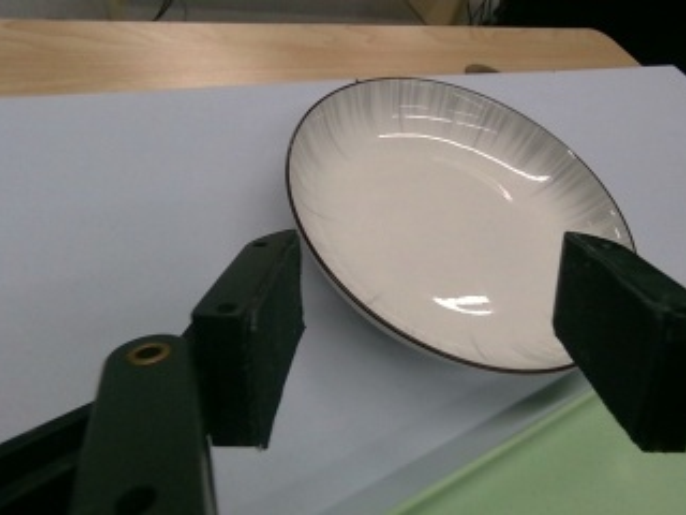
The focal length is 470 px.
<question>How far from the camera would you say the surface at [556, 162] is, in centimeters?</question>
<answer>26.8 centimeters</answer>
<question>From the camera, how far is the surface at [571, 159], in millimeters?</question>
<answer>264 millimeters</answer>
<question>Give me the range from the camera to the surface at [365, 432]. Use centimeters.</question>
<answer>18.0 centimeters</answer>
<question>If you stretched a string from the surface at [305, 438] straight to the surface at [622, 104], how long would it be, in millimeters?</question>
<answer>402 millimeters</answer>
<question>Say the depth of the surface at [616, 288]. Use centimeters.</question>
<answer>7.9 centimeters</answer>
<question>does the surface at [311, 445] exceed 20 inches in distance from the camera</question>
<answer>no</answer>
